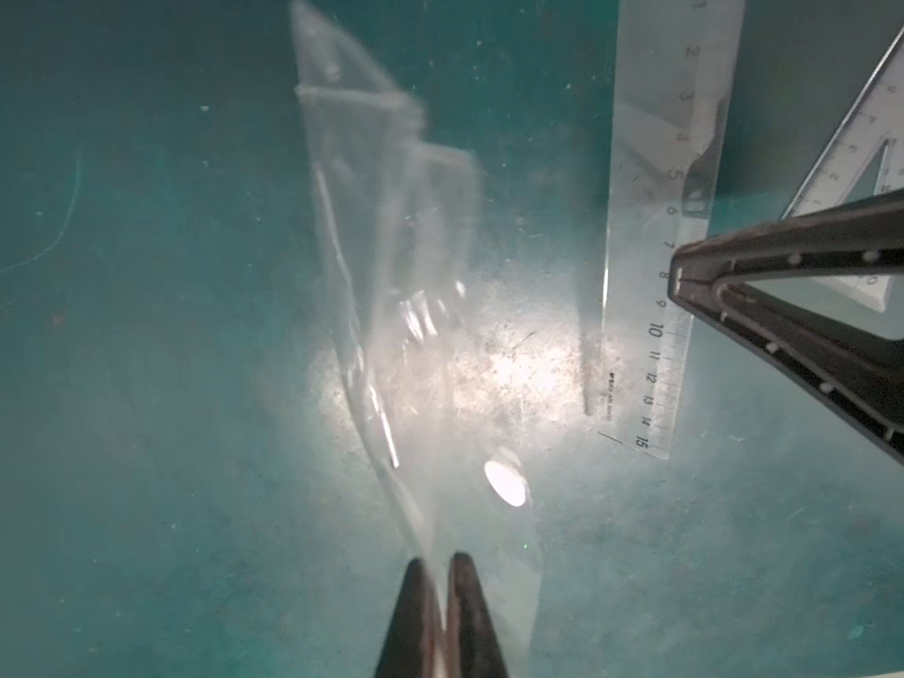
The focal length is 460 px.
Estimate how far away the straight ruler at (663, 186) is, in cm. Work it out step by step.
Real size ~ 3.5 cm
Edges: (610, 179), (713, 194)
Size in pixels = sqrt((713 - 610)**2 + (194 - 179)**2) = 104 px
Depth = focal length * real size / size in pixels = 460 * 3.5 / 104 = 15.5 cm
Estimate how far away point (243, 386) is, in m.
0.175
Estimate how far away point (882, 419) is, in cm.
9.9
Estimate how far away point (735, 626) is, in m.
0.275
